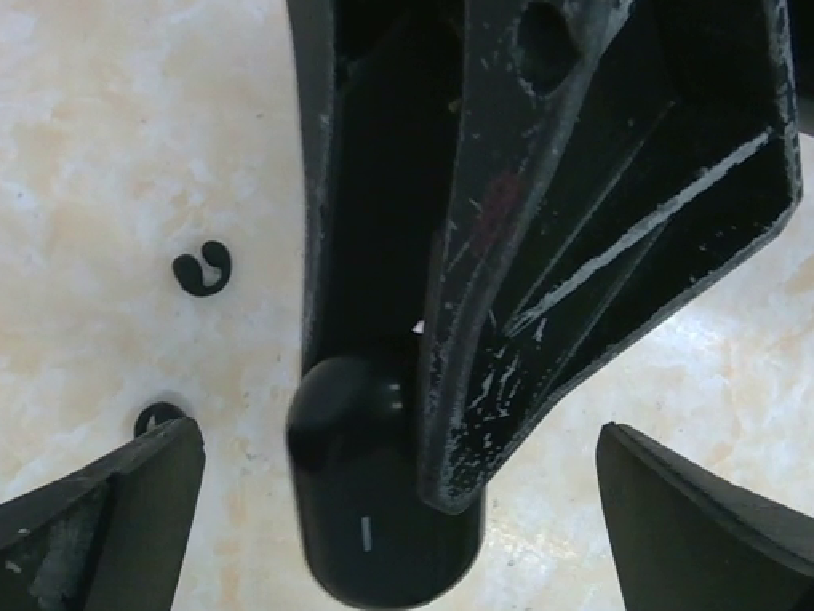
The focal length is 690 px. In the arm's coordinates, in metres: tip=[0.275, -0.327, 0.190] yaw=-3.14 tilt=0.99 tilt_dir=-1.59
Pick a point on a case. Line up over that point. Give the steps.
Case: at (384, 522)
Spot straight below the gripper: (393, 443)
Gap right in the image ≈ -0.003 m
Gap up in the image ≈ -0.014 m
Image right, in the arm's axes = (cos(yaw), sin(yaw)) = (cos(-3.14), sin(-3.14)) = (-1.000, -0.002)
Image up, in the arm's axes = (-sin(yaw), cos(yaw)) = (0.002, -1.000)
Move = gap right · image right + gap up · image up = -0.003 · (-1.000, -0.002) + (-0.014) · (0.002, -1.000) = (0.003, 0.014) m
Goal = tip + move = (0.275, -0.327) + (0.003, 0.014) = (0.278, -0.313) m
Distance to move = √(0.003² + 0.014²) = 0.014 m
Lined up to begin with (within 0.02 m)? 0.014 < 0.02, so yes
